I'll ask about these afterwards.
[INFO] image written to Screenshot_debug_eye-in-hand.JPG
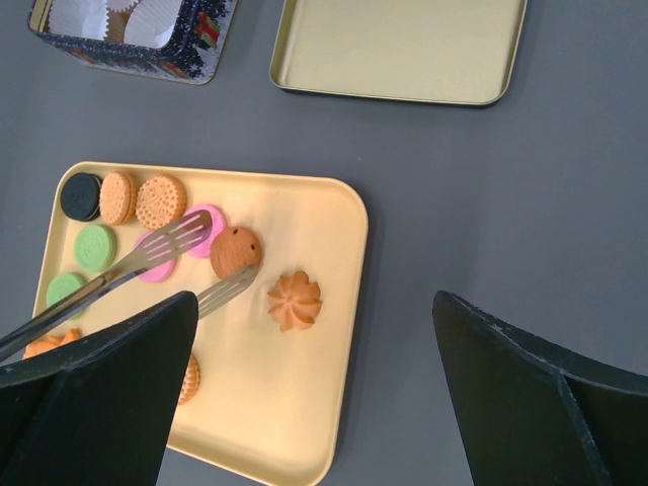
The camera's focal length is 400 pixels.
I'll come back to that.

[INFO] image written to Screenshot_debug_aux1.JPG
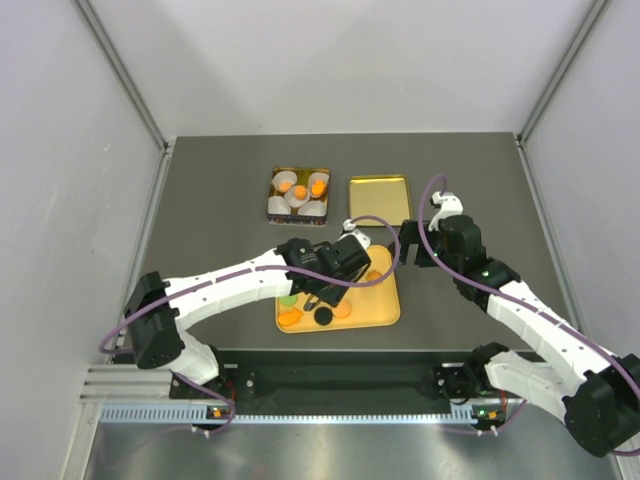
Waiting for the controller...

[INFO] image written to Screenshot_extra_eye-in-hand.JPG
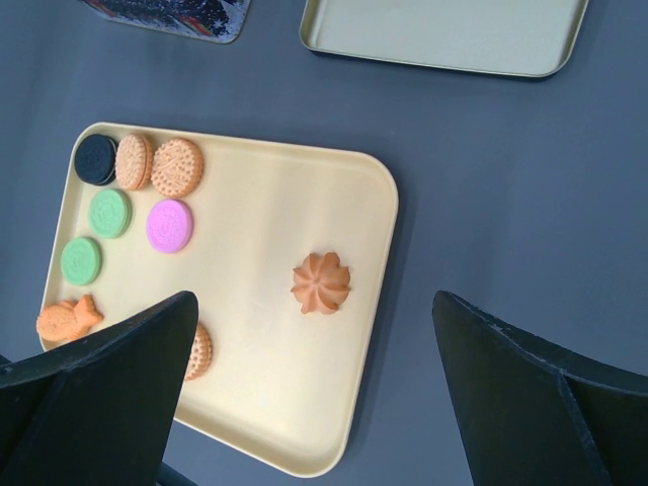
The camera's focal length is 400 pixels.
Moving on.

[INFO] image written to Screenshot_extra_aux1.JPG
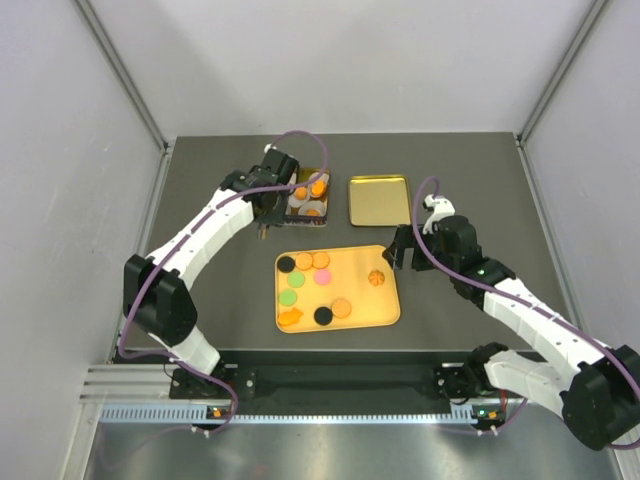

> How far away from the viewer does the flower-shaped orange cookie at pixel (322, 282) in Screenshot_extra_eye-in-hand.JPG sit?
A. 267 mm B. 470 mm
A
